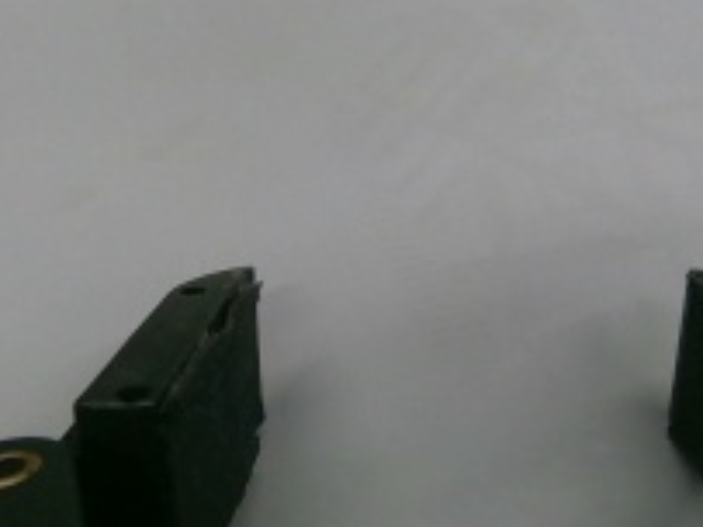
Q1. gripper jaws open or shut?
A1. open

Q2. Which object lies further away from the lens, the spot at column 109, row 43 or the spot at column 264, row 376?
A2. the spot at column 109, row 43

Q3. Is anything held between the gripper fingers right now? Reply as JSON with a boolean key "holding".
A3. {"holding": false}

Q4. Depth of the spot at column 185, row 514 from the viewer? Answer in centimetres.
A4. ~7.1 centimetres

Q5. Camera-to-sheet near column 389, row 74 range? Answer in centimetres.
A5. ~15.0 centimetres

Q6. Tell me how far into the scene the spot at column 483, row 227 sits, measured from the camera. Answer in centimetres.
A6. ~13.0 centimetres

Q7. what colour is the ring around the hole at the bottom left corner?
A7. gold / brass

